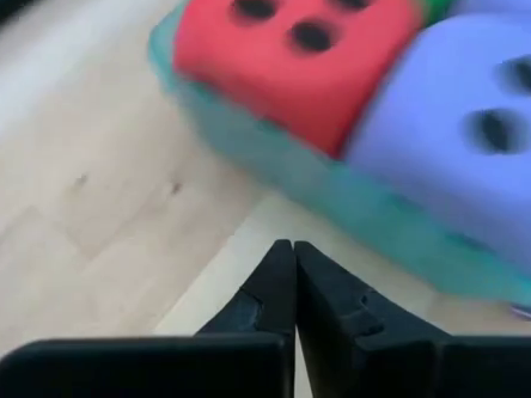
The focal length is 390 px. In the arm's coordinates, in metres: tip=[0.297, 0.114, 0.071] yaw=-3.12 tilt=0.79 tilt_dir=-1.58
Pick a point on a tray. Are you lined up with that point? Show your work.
Tray: at (316, 191)
Spot straight below the gripper: (275, 297)
Error right in the image ≈ 0.016 m
Error up in the image ≈ 0.041 m
Image right, in the arm's axes = (cos(yaw), sin(yaw)) = (cos(-3.12), sin(-3.12)) = (-1.000, -0.022)
Image up, in the arm's axes = (-sin(yaw), cos(yaw)) = (0.022, -1.000)
Move = error right * image right + error up * image up = 0.016 * (-1.000, -0.022) + 0.041 * (0.022, -1.000) = (-0.015, -0.041) m
New position = tip + move = (0.297, 0.114) + (-0.015, -0.041) = (0.282, 0.073) m
Distance to move = sqrt((-0.015)^2 + (-0.041)^2) = 0.044 m
Lined up (within 0.02 m)? 0.044 >= 0.02, so no
